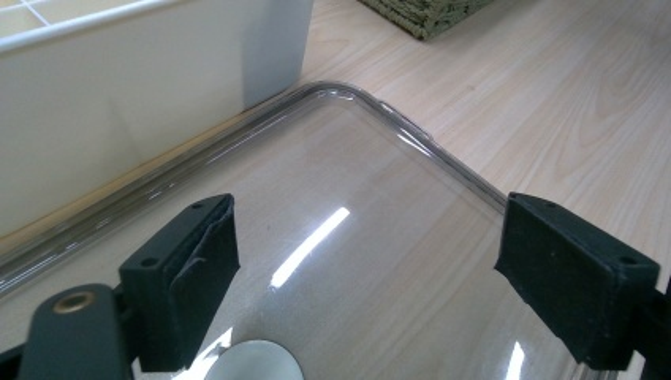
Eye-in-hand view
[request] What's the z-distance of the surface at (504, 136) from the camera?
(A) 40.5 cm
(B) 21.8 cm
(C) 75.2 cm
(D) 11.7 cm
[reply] (B)
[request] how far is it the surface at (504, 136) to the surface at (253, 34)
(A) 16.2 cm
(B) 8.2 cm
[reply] (A)
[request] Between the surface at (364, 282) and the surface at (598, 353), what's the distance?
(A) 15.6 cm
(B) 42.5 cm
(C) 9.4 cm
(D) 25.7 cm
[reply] (C)
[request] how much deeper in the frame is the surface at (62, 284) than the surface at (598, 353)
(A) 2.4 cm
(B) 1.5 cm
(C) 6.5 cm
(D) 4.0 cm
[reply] (C)
